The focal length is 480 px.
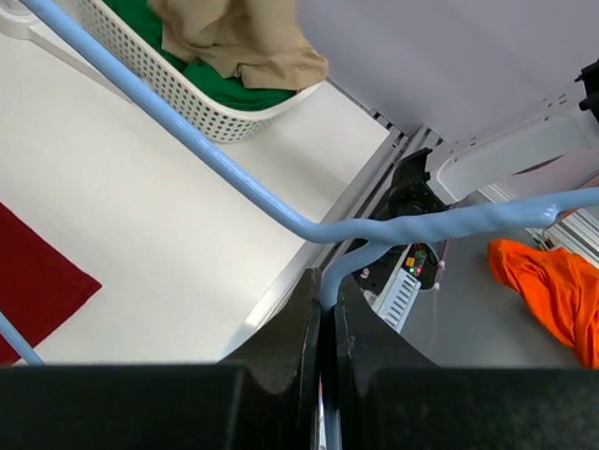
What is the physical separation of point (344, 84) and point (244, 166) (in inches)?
14.50

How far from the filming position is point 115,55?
662mm

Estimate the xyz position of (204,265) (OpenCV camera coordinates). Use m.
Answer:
(-0.110, 0.047, 0.566)

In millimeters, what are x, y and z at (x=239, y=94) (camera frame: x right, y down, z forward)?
(-78, -173, 635)

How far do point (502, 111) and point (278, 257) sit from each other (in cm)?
49.8

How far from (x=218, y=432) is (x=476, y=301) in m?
0.743

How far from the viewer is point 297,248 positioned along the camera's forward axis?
634 mm

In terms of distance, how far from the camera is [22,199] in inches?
20.60

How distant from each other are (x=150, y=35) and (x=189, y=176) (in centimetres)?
19.8

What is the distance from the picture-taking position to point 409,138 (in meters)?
0.891

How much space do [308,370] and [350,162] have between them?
0.706 metres

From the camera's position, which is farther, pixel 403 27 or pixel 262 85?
pixel 403 27

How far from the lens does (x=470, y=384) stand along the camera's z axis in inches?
1.28

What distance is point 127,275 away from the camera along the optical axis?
52.4 cm

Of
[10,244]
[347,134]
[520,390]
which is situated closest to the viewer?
[520,390]

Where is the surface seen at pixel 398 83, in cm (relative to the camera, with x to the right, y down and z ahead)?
(18.6, -26.6, 87.9)

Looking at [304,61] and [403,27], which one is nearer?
[304,61]

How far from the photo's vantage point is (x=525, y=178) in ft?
2.779

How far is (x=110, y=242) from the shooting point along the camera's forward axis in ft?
1.760

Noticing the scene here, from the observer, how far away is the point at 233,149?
26.69 inches

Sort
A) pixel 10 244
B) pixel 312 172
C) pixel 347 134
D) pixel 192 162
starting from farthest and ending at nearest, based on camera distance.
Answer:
pixel 347 134, pixel 312 172, pixel 192 162, pixel 10 244

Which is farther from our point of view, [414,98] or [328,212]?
[414,98]

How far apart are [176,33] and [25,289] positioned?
0.350 meters
